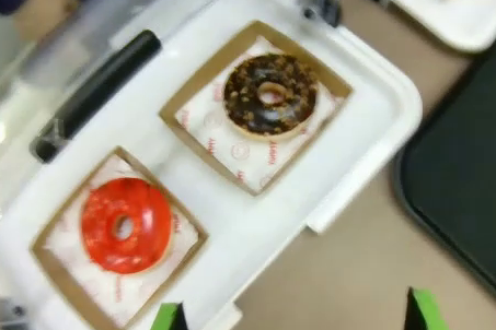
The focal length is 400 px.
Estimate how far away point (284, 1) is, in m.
0.41
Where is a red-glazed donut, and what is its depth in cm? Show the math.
Position in the image: (127, 215)
Endpoints: (126, 178), (126, 273)
Span in pixels = 273 − 178 = 95 px
Physical span ≈ 8.7 cm
Depth = focal length × physical span / span in pixels = 400 × 8.7 / 95 = 36.6 cm
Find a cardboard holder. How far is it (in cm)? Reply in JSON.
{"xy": [66, 284], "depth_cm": 34.9}
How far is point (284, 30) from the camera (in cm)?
41.6
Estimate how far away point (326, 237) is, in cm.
37.5
